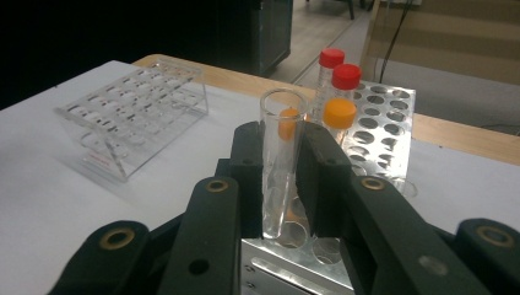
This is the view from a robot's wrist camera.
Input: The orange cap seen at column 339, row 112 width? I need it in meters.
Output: Approximately 0.020 meters.
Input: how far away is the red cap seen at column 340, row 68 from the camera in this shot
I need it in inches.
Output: Approximately 8.0 inches.
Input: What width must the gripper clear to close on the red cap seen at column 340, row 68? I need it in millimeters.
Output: Approximately 21 millimeters.
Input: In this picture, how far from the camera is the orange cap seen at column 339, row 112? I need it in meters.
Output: Approximately 0.173 meters.
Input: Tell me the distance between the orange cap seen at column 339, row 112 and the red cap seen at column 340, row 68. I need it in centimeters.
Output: Approximately 5.0 centimeters.
